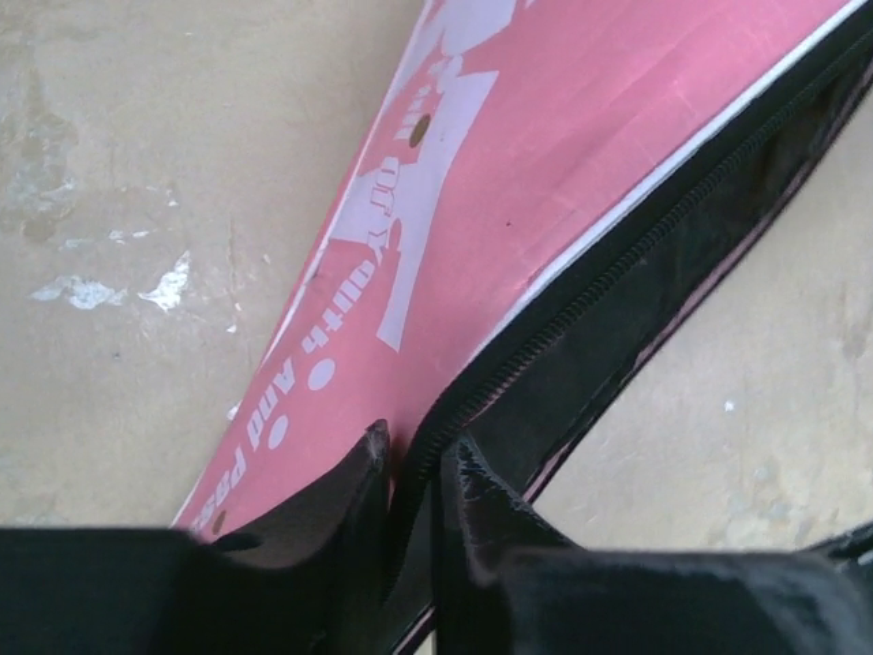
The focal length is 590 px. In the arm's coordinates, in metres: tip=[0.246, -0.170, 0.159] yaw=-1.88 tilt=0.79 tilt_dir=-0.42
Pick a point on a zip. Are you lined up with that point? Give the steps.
Zip: pixel (435, 435)
Going straight down, the gripper lands at: (424, 432)
Offset right in the picture ≈ 0.001 m
Offset up in the picture ≈ 0.006 m
Picture right, in the arm's axes = (cos(yaw), sin(yaw)) = (cos(-1.88), sin(-1.88)) = (-0.304, -0.953)
Picture up, in the arm's axes = (-sin(yaw), cos(yaw)) = (0.953, -0.304)
Move = offset right × picture right + offset up × picture up = 0.001 × (-0.304, -0.953) + 0.006 × (0.953, -0.304) = (0.005, -0.003) m
Goal = tip + move = (0.246, -0.170) + (0.005, -0.003) = (0.251, -0.173) m
Distance to move = √(0.005² + (-0.003)²) = 0.006 m
Lined up (within 0.02 m)? 0.006 < 0.02, so yes
